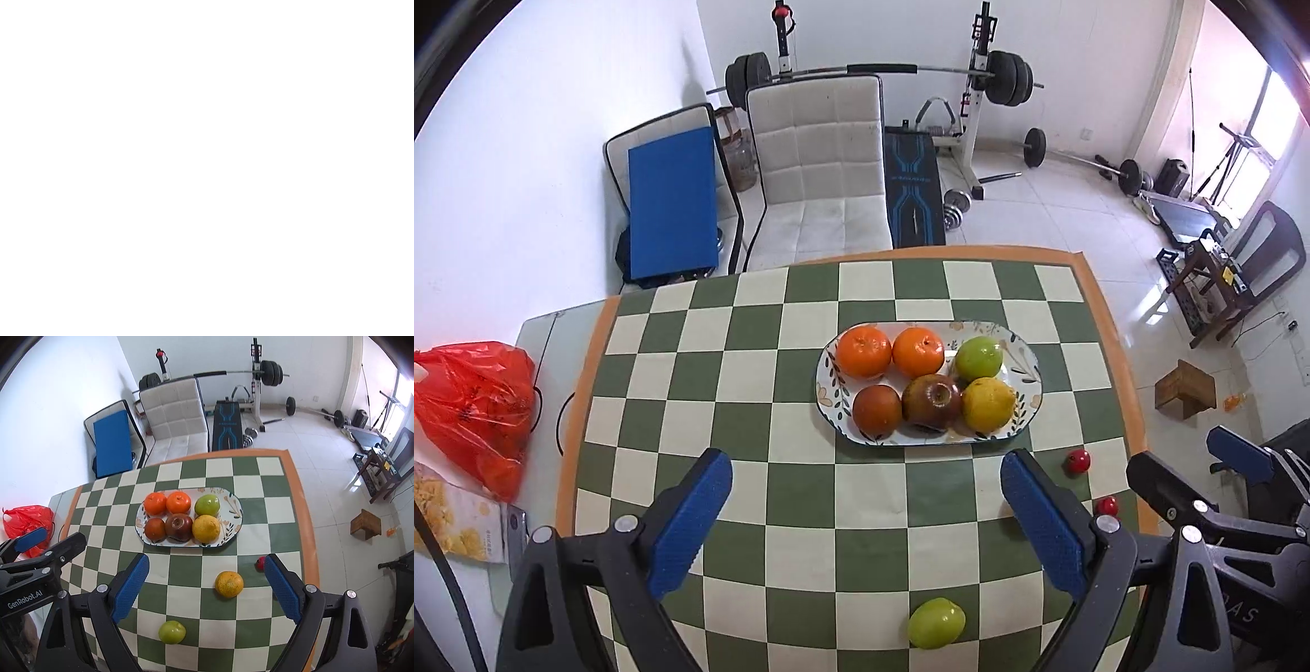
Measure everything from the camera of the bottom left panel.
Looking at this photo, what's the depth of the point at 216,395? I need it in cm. 166.2
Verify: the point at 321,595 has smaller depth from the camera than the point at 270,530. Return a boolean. true
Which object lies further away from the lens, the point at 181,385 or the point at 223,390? point at 223,390
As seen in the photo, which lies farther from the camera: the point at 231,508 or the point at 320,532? point at 320,532
